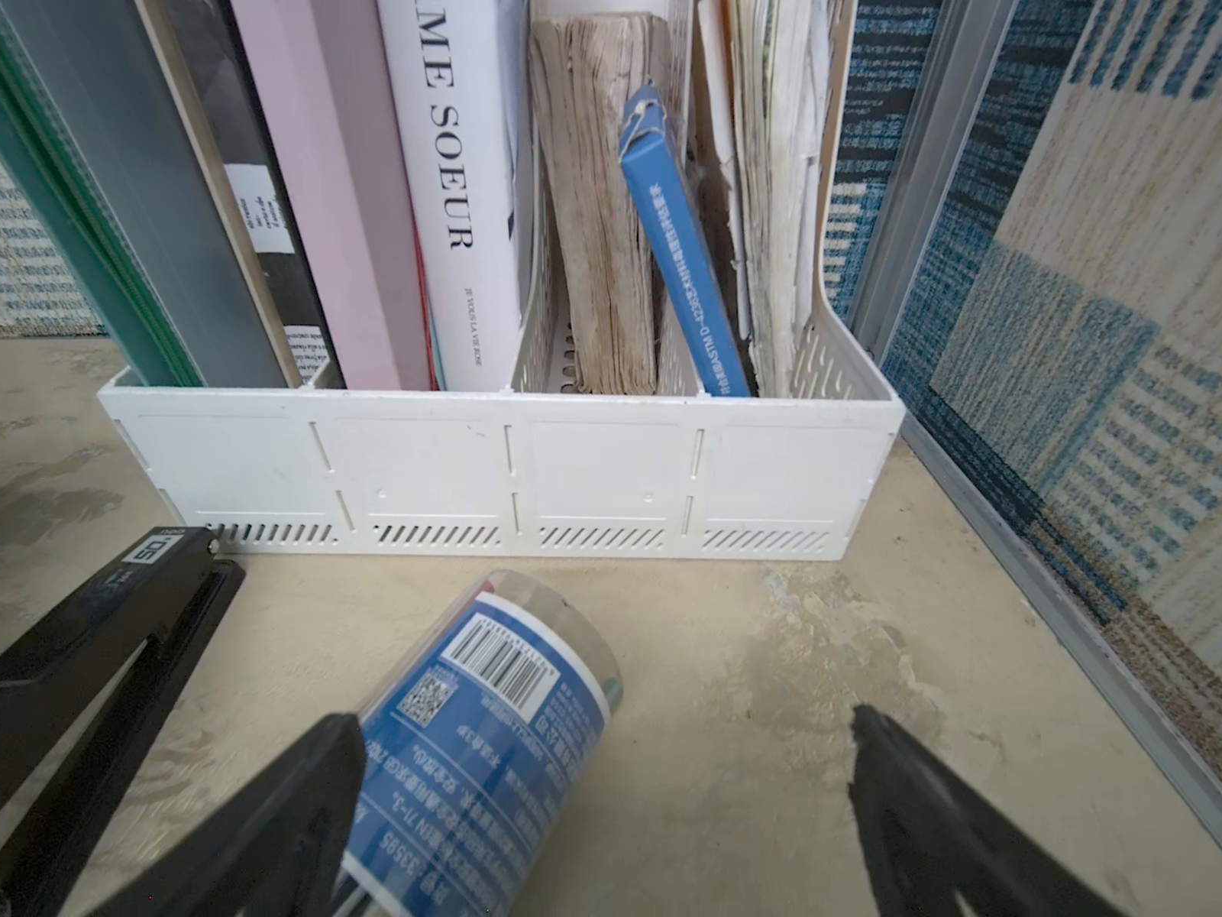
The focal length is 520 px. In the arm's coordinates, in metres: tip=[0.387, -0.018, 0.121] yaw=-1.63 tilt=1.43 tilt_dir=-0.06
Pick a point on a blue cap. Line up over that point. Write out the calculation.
Blue cap: at (499, 714)
Spot straight below the gripper: below the image
Gap right in the image ≈ -0.030 m
Gap up in the image ≈ 0.028 m
Image right, in the arm's axes = (cos(yaw), sin(yaw)) = (cos(-1.63), sin(-1.63)) = (-0.059, -0.998)
Image up, in the arm's axes = (-sin(yaw), cos(yaw)) = (0.998, -0.059)
Move = gap right * image right + gap up * image up = -0.030 * (-0.059, -0.998) + 0.028 * (0.998, -0.059) = (0.030, 0.028) m
New position = tip + move = (0.387, -0.018) + (0.030, 0.028) = (0.417, 0.010) m
Length of the move = sqrt(0.030^2 + 0.028^2) = 0.041 m
Lined up already (within 0.02 m)? 0.041 >= 0.02, so no
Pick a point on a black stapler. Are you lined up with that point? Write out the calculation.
Black stapler: at (38, 659)
Spot straight below the gripper: below the image
Gap right in the image ≈ -0.182 m
Gap up in the image ≈ 0.048 m
Image right, in the arm's axes = (cos(yaw), sin(yaw)) = (cos(-1.63), sin(-1.63)) = (-0.059, -0.998)
Image up, in the arm's axes = (-sin(yaw), cos(yaw)) = (0.998, -0.059)
Move = gap right * image right + gap up * image up = -0.182 * (-0.059, -0.998) + 0.048 * (0.998, -0.059) = (0.059, 0.179) m
New position = tip + move = (0.387, -0.018) + (0.059, 0.179) = (0.446, 0.161) m
Length of the move = sqrt(0.059^2 + 0.179^2) = 0.188 m
Lined up (within 0.02 m)? 0.188 >= 0.02, so no
